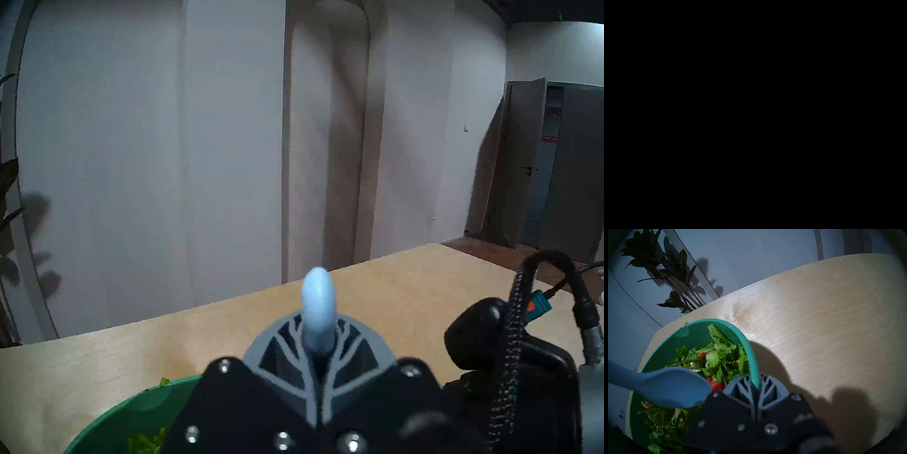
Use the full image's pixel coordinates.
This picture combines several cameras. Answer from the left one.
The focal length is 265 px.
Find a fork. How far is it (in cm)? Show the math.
Position in the image: (317, 305)
Edge pixels: (302, 311), (336, 310)
Span in the image = √((336 - 302)² + (311 - 310)²) = 34 px
Physical span ≈ 1.3 cm
Distance from the camera = focal length · physical span / span in the image = 265 · 1.3 / 34 = 10.1 cm
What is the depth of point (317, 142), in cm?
181.0
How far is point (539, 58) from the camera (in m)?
2.846
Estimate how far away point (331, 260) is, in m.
2.191
